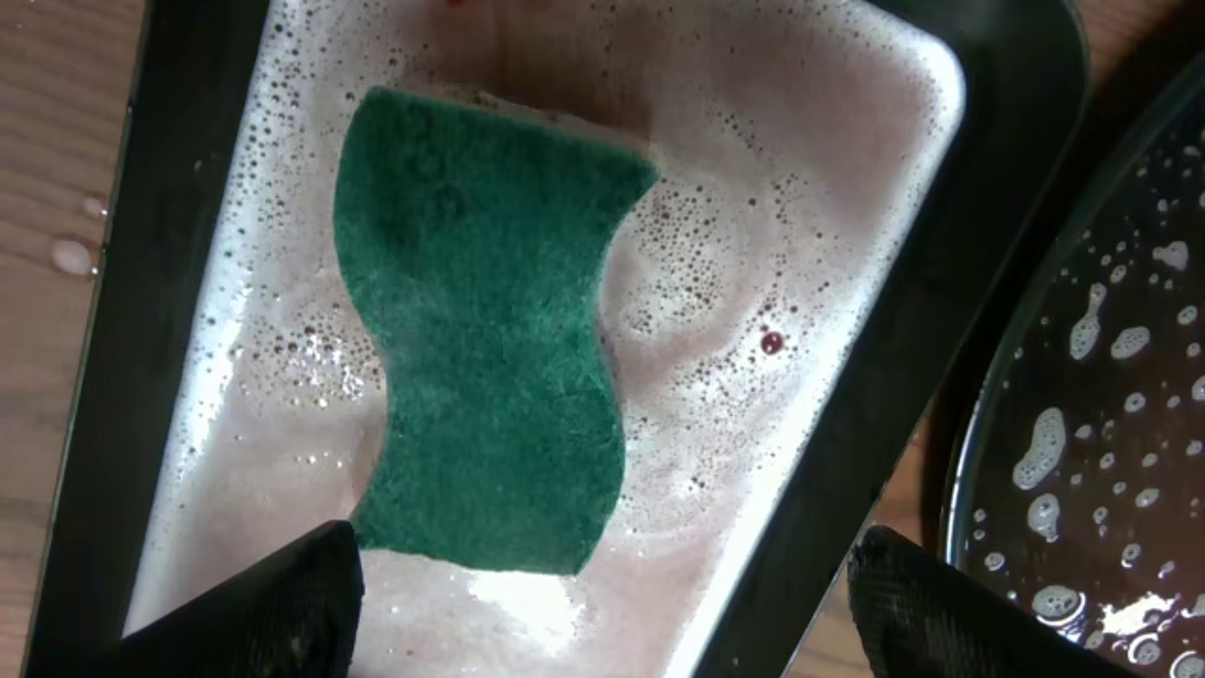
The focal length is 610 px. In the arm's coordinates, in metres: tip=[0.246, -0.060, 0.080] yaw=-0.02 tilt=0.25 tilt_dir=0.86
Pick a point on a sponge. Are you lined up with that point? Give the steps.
Sponge: pixel (494, 322)
Where the gripper would land: (561, 406)
Error right in the image ≈ -0.015 m
Error up in the image ≈ 0.023 m
Image right, in the arm's axes = (cos(yaw), sin(yaw)) = (cos(-0.02), sin(-0.02)) = (1.000, -0.020)
Image up, in the arm's axes = (-sin(yaw), cos(yaw)) = (0.020, 1.000)
Move = error right · image right + error up · image up = -0.015 · (1.000, -0.020) + 0.023 · (0.020, 1.000) = (-0.015, 0.023) m
New position = tip + move = (0.246, -0.060) + (-0.015, 0.023) = (0.231, -0.037) m
Distance to move = √((-0.015)² + 0.023²) = 0.027 m
Lined up (within 0.02 m)? 0.027 ≥ 0.02, so no
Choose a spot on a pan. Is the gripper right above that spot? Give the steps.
Pan: pixel (170, 245)
Where the gripper would land: (561, 406)
Error right in the image ≈ -0.099 m
Error up in the image ≈ 0.038 m
Image right, in the arm's axes = (cos(yaw), sin(yaw)) = (cos(-0.02), sin(-0.02)) = (1.000, -0.020)
Image up, in the arm's axes = (-sin(yaw), cos(yaw)) = (0.020, 1.000)
Move = error right · image right + error up · image up = -0.099 · (1.000, -0.020) + 0.038 · (0.020, 1.000) = (-0.098, 0.040) m
New position = tip + move = (0.246, -0.060) + (-0.098, 0.040) = (0.148, -0.020) m
Distance to move = √((-0.098)² + 0.040²) = 0.106 m
Lined up (within 0.02 m)? 0.106 ≥ 0.02, so no
